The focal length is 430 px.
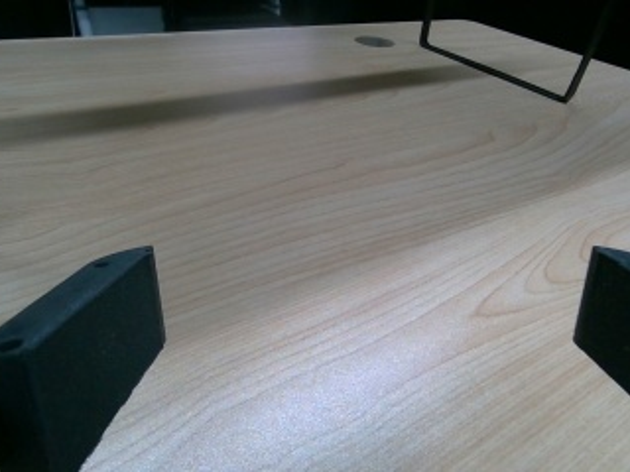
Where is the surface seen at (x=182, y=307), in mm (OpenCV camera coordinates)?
(-39, 21, 125)

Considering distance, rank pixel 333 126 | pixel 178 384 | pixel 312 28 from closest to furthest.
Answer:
pixel 178 384
pixel 333 126
pixel 312 28

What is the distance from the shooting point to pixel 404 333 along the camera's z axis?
123 mm

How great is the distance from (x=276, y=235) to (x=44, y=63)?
0.257m

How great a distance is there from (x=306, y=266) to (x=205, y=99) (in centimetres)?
17.0

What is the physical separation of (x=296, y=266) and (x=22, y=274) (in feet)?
0.276

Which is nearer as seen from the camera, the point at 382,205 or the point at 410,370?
the point at 410,370

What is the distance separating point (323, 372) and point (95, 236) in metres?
0.094

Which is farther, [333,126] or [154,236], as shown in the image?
[333,126]

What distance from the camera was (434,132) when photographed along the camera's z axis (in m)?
0.252

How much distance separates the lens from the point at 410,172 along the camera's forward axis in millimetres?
208

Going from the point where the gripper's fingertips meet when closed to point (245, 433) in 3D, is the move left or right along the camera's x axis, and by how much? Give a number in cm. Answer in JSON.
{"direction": "left", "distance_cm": 2.8}

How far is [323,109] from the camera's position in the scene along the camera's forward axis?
271 mm

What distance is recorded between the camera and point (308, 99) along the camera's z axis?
0.925 feet

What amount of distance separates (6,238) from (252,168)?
0.098 m

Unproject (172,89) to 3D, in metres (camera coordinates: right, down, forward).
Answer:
(-0.092, -0.095, 0.278)

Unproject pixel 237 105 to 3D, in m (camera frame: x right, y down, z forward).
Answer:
(-0.048, -0.081, 0.265)

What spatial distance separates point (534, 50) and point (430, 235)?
0.447m

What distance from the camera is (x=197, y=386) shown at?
0.105 metres

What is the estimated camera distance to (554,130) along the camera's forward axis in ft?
0.897

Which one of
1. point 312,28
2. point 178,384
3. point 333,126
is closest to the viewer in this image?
point 178,384

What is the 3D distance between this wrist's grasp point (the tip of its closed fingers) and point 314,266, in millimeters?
34

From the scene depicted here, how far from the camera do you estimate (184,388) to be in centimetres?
10.4

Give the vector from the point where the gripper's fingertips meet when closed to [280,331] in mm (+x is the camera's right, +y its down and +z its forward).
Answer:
(-22, 19, 7)

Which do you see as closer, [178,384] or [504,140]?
[178,384]

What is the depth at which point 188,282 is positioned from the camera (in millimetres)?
134

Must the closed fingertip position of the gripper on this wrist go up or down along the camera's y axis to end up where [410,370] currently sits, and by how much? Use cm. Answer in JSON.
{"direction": "down", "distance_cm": 2.8}
